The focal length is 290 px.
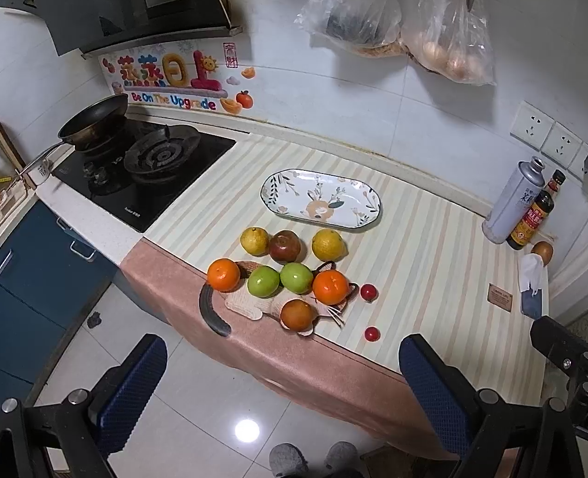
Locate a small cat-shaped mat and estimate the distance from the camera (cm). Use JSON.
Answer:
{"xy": [252, 307], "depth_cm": 51.4}

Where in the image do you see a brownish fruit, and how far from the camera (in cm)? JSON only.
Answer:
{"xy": [298, 316], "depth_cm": 45.8}

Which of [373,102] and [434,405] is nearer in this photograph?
[434,405]

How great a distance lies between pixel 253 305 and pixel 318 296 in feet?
0.40

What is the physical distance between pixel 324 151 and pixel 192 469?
1344 mm

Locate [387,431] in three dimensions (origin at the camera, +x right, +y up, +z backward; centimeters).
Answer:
(19.1, -37.7, -44.7)

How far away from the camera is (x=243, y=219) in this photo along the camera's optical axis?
642mm

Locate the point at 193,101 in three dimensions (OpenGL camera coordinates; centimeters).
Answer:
(-34.9, 49.1, -87.4)

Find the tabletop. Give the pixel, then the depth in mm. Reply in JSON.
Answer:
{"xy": [418, 272], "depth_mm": 555}

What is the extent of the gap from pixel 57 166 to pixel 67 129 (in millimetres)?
175

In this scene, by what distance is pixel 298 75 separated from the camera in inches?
25.35

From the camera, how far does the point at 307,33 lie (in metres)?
0.54

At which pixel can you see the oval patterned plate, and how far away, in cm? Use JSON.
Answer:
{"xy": [321, 199], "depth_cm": 66.9}

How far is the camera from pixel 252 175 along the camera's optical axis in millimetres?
735

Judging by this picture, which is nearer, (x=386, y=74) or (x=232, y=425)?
(x=386, y=74)

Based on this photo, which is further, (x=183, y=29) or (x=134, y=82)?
(x=134, y=82)

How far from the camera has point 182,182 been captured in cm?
72.4

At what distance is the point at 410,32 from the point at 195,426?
4.873 feet

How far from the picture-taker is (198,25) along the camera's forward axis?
53.0 centimetres

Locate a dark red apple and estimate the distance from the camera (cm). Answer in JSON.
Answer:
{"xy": [285, 247], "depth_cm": 53.5}

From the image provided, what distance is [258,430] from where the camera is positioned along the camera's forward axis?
995 millimetres

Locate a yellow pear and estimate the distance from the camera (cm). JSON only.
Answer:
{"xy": [255, 242], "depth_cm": 55.2}

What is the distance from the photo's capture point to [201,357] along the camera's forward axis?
118.3cm
